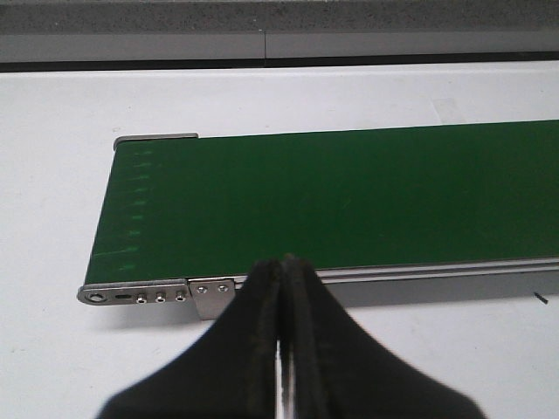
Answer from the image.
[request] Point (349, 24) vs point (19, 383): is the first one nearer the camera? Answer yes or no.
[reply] no
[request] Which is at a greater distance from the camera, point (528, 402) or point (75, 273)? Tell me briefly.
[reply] The more distant is point (75, 273).
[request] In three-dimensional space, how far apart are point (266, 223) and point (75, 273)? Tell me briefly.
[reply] That's roughly 7.5 inches.
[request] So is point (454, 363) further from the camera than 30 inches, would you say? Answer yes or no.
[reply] no
